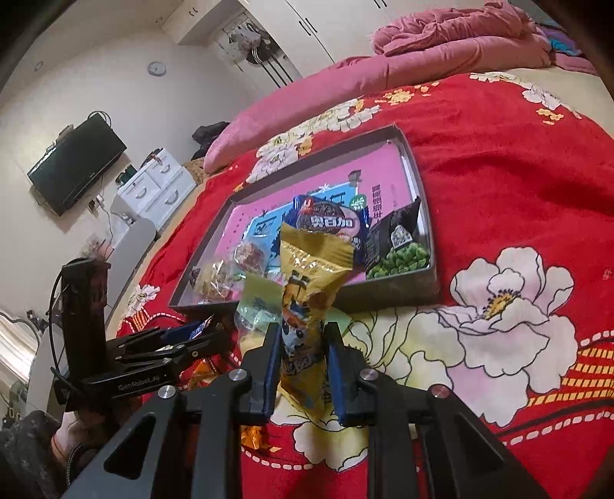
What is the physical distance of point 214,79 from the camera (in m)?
2.16

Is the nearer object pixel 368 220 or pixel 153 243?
pixel 368 220

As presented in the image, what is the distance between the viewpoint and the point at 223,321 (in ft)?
0.72

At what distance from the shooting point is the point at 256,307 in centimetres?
17.6

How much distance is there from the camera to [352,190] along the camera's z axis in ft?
0.82

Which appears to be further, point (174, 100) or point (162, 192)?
point (174, 100)

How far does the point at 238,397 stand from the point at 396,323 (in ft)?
0.34

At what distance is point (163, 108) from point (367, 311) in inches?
104.69

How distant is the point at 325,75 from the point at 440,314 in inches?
30.04

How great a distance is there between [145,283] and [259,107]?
660 millimetres

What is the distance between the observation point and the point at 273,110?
2.010 ft

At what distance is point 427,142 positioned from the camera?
22.5 centimetres

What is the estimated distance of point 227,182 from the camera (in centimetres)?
57.4

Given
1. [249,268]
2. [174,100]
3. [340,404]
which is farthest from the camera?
[174,100]

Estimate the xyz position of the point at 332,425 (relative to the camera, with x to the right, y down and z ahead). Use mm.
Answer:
(17, 92, 116)

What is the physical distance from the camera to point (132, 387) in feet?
0.39

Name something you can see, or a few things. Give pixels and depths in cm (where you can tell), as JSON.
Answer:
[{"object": "bed", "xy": [498, 161]}, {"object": "yellow packet", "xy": [307, 292], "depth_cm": 9.4}]

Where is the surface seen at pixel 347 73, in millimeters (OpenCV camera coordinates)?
(125, -562, 498)
